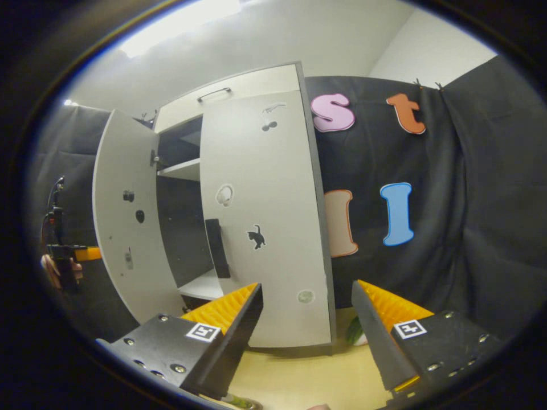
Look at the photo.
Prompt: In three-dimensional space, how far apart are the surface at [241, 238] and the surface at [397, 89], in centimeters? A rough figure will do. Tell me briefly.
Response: The distance separating the surface at [241, 238] and the surface at [397, 89] is roughly 107 cm.

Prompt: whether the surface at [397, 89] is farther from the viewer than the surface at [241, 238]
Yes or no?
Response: yes

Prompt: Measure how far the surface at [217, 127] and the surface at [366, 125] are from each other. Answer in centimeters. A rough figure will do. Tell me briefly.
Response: Between the surface at [217, 127] and the surface at [366, 125], the distance is 62 cm.

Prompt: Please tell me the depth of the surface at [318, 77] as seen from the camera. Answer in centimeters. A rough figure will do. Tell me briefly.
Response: Seen from the camera, the surface at [318, 77] lies at a depth of 71 cm.

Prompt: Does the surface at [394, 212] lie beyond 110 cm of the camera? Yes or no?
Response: no

